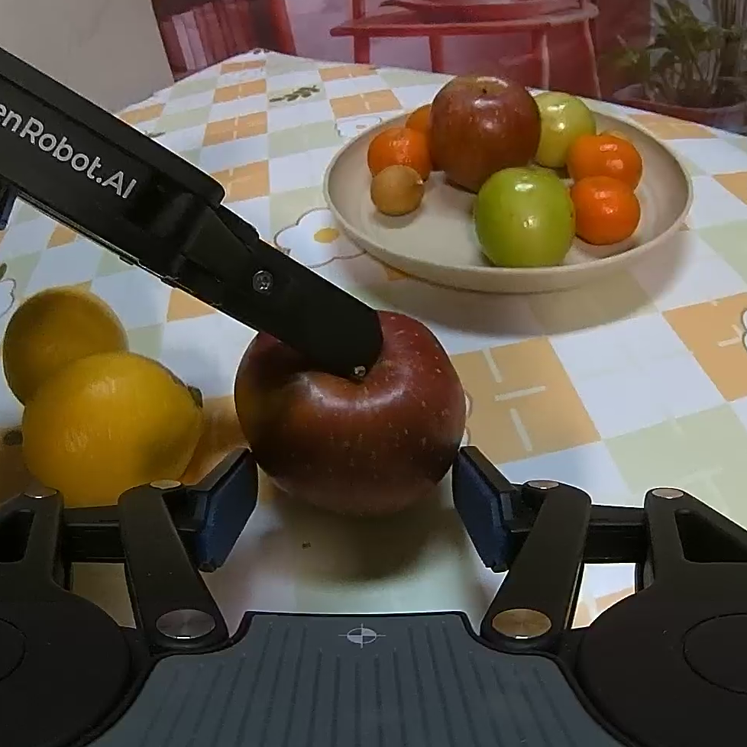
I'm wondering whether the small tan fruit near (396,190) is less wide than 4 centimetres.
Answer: Yes.
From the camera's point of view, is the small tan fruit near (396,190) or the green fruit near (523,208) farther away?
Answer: The small tan fruit.
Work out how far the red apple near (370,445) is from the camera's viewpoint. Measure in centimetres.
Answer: 12.7 centimetres.
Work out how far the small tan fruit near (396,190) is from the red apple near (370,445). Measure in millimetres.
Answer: 192 millimetres.
